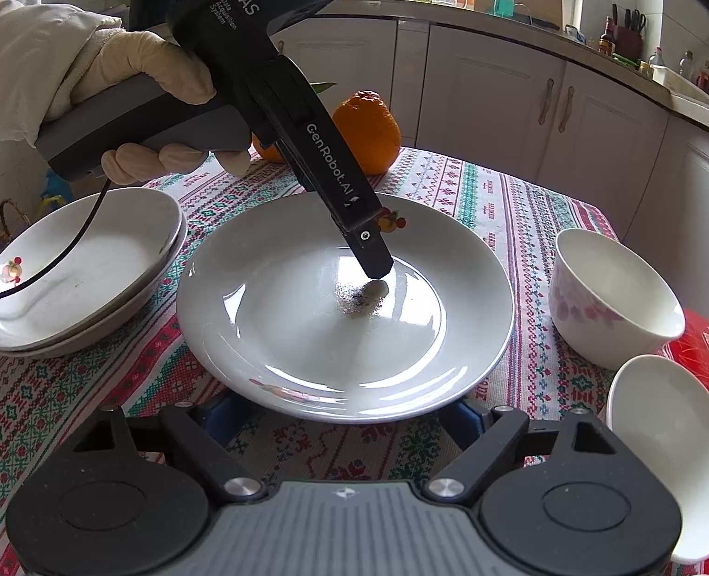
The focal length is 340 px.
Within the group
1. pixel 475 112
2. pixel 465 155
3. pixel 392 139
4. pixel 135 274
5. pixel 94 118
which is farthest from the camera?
pixel 465 155

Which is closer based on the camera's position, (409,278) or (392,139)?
(409,278)

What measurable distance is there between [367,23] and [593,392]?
99.7 cm

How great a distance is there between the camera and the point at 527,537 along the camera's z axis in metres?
0.04

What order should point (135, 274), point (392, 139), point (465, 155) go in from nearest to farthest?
1. point (135, 274)
2. point (392, 139)
3. point (465, 155)

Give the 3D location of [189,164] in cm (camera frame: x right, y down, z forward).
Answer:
(-9.1, -7.0, 16.9)

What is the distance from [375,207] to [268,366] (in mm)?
86

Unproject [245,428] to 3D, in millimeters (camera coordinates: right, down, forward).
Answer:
(-51, 65, 146)

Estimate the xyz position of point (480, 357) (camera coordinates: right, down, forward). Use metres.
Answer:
(0.053, 0.028, 0.136)

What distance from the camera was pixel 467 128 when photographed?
886 mm

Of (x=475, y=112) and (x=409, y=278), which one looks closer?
(x=409, y=278)

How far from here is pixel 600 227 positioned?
0.35 meters

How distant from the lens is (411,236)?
8.53 inches

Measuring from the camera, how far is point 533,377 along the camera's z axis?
181mm

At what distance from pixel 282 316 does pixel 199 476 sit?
117 millimetres

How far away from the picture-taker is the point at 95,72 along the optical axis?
11.9 cm

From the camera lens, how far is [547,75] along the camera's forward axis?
703mm

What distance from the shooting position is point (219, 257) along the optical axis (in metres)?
0.18

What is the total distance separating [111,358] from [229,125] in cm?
15.0

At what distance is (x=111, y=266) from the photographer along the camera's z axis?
22.5cm

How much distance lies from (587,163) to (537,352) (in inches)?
37.11

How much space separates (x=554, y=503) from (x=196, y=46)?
0.20 metres

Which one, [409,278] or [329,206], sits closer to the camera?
[329,206]
